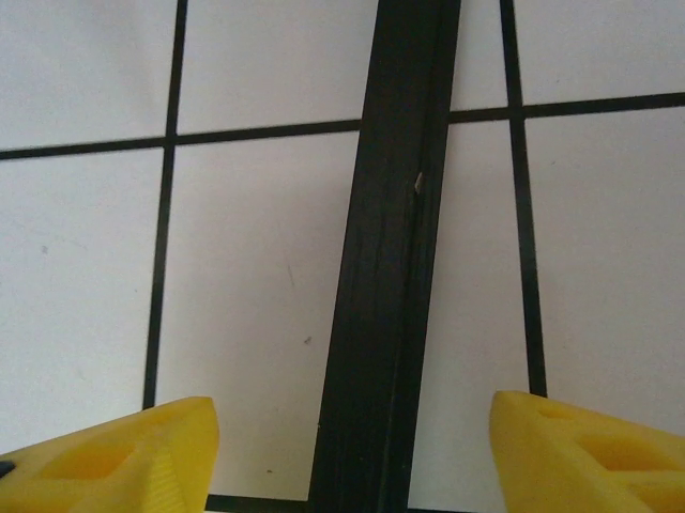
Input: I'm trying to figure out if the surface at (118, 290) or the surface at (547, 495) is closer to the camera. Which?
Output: The surface at (547, 495)
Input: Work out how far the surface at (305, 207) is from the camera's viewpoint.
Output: Roughly 11.5 cm
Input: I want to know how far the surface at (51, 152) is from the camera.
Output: Roughly 13.4 cm
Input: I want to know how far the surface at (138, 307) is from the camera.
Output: Roughly 11.9 cm
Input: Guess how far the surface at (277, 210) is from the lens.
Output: Roughly 11.7 cm
